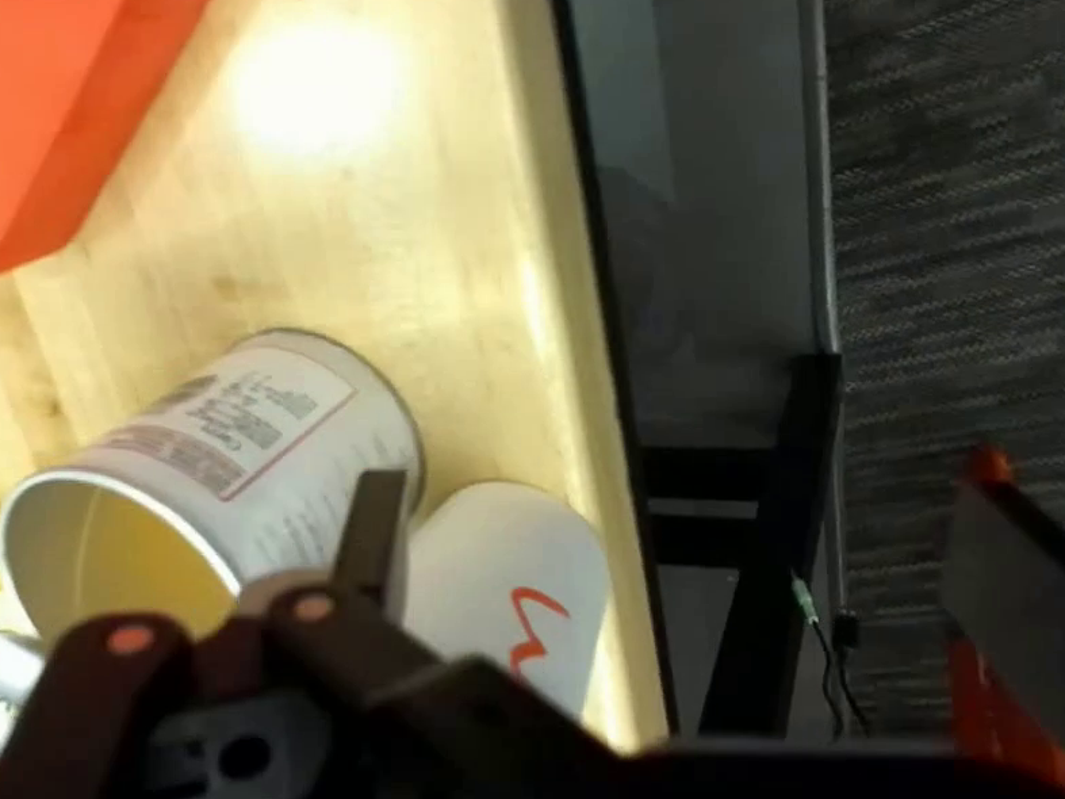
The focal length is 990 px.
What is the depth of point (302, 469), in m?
0.244
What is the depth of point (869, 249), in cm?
122.6
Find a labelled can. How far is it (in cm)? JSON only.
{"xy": [195, 505], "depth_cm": 21.7}
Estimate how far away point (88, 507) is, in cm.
27.0
